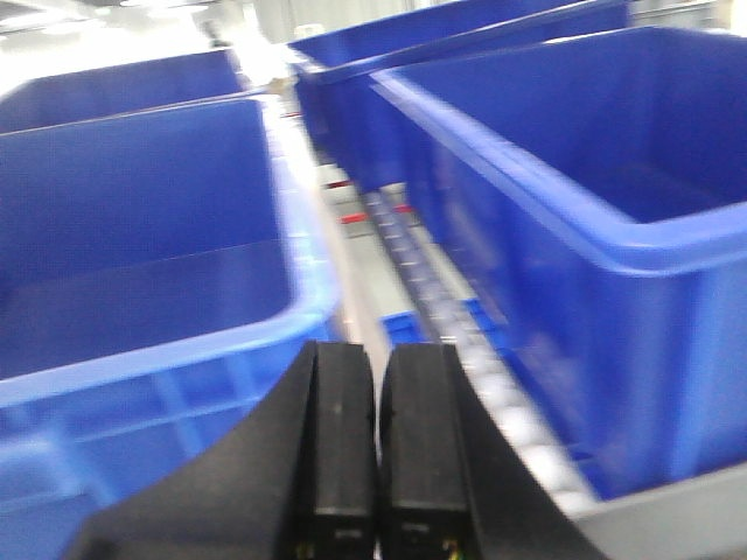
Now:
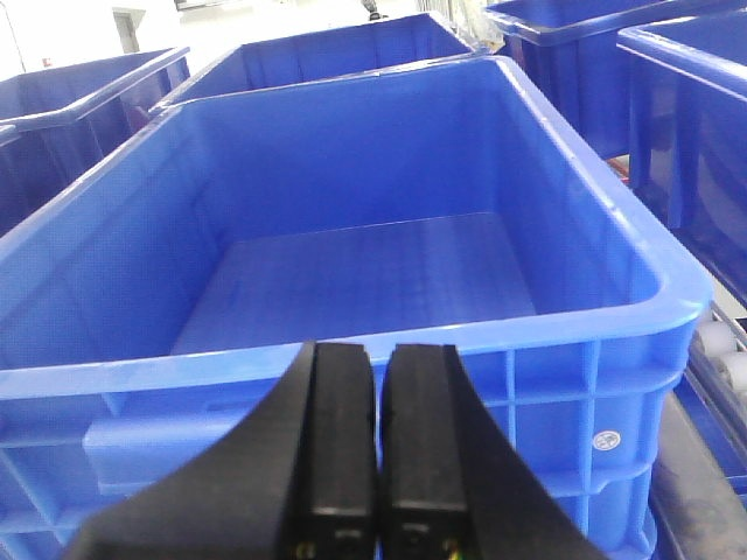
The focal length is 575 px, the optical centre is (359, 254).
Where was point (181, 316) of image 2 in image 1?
out of view
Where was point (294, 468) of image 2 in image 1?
on the gripper
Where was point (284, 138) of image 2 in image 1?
[59, 177]
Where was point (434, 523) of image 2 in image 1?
on the gripper
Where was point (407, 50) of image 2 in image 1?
[214, 85]
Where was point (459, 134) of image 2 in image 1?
[239, 168]
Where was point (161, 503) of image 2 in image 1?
on the gripper
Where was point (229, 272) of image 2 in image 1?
[4, 320]
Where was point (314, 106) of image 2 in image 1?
[89, 145]
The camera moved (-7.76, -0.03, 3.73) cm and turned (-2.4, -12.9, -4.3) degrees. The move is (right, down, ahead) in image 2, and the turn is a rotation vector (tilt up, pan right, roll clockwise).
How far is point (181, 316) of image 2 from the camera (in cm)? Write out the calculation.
In image 1: out of view, so can't triangulate
Depth by eye ≈ 49.2 cm
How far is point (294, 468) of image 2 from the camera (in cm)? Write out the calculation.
In image 1: it moves with the camera, so can't triangulate
Depth by eye ≈ 7.4 cm
